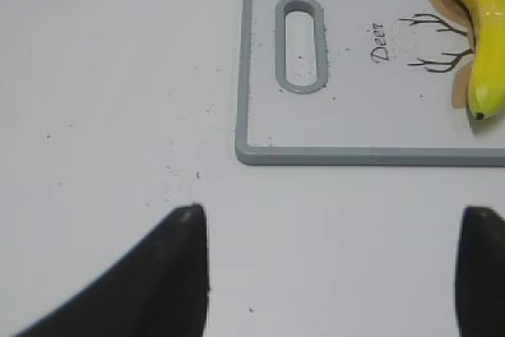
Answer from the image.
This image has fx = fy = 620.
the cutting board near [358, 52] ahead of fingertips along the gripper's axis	0.37 meters
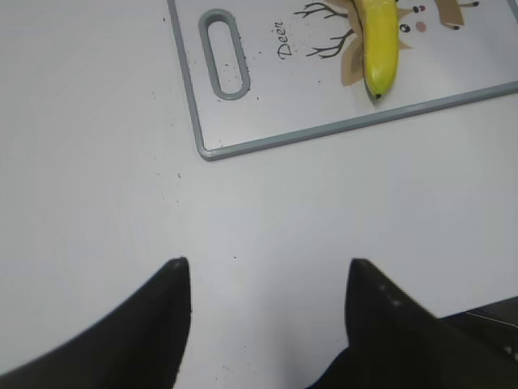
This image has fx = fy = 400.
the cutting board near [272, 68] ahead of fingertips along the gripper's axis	0.32 meters
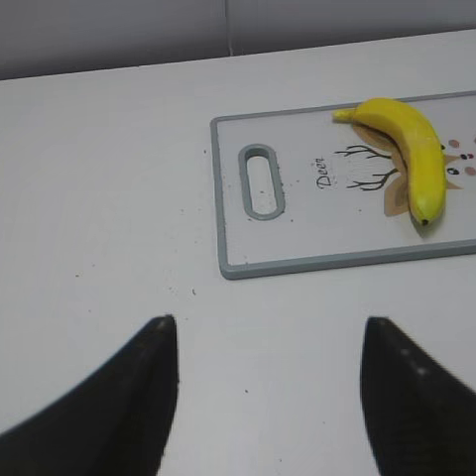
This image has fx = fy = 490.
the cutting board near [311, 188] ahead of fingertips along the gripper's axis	0.36 meters
